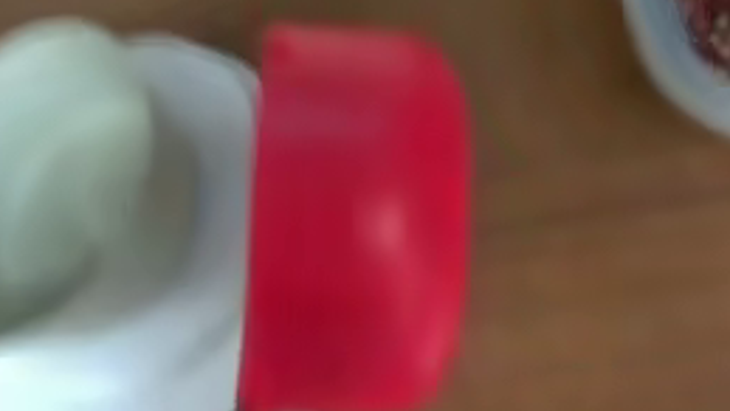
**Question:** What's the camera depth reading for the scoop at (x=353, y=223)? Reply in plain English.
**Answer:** Relative to the camera, the scoop at (x=353, y=223) sits at a depth of 9.3 centimetres.

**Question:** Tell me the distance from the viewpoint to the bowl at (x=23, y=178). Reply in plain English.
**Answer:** The camera is separated from the bowl at (x=23, y=178) by 36.3 centimetres.

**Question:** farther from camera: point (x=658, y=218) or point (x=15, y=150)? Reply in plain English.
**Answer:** From the camera's viewpoint, the farther of point (x=658, y=218) and point (x=15, y=150) is point (x=15, y=150).

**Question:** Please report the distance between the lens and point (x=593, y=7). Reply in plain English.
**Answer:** The estimated depth of point (x=593, y=7) from the camera is 33.7 centimetres.

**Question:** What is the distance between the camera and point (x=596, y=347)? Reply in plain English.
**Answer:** The range from the camera to point (x=596, y=347) is 29.8 centimetres.

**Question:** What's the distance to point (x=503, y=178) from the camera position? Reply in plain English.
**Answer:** Measured from the camera, point (x=503, y=178) is 32.9 centimetres away.

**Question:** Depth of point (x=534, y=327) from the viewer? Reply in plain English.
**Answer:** Point (x=534, y=327) is at a depth of 30.8 centimetres.

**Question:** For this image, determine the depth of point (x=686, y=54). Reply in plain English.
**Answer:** The camera is separated from point (x=686, y=54) by 24.0 centimetres.

